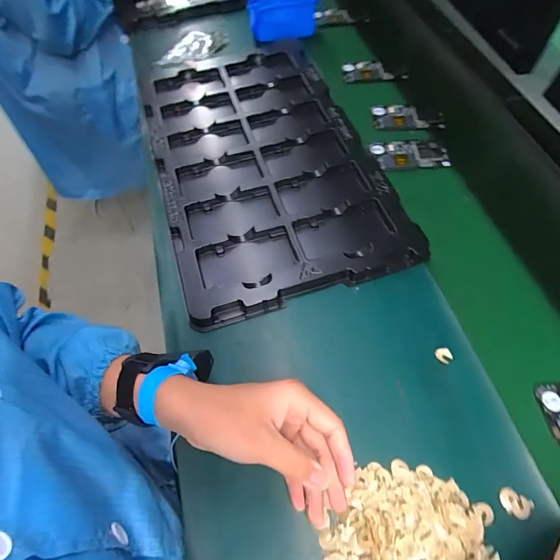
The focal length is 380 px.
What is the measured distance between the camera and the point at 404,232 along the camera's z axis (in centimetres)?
52.0

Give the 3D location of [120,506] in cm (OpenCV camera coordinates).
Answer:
(-13.4, 19.0, 31.9)

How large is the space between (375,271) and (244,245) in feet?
0.609

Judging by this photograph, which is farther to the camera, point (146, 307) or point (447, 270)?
point (146, 307)

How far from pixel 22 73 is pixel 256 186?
28.77 inches

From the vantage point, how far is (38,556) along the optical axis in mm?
210

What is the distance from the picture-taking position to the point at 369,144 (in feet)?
2.140

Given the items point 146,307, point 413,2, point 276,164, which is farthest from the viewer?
point 146,307

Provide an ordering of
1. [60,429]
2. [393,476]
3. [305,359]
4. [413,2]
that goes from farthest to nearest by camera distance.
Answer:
[413,2] → [305,359] → [393,476] → [60,429]

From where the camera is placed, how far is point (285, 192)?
0.586 metres

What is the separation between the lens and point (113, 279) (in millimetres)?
1378

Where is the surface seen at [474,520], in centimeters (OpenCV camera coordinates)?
(18.7, 23.1, 36.5)

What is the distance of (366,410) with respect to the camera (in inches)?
18.42

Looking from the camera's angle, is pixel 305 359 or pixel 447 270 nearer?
pixel 305 359

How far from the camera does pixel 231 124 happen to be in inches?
26.10

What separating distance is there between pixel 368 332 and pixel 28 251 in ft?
4.691

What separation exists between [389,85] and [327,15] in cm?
28.0

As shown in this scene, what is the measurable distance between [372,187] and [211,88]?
1.219ft

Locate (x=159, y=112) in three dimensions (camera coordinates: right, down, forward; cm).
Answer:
(-22.1, -30.6, 69.4)

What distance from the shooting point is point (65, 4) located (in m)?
0.818

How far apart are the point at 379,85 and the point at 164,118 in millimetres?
414

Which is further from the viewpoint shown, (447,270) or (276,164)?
(276,164)

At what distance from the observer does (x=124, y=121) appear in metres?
1.061
